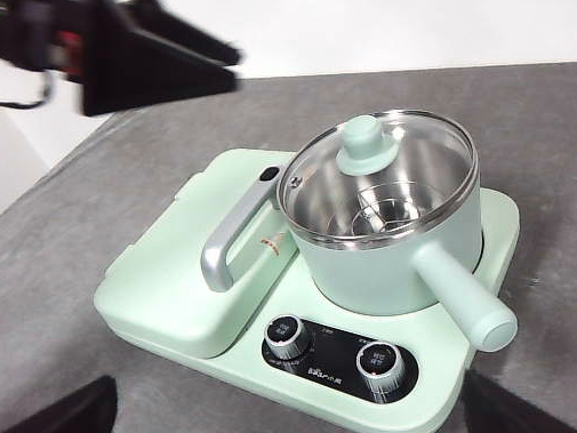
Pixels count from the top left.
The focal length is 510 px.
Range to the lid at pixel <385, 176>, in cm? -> Looks like 41.1 centimetres.
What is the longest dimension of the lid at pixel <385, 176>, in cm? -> I make the lid at pixel <385, 176> about 15.0 centimetres.
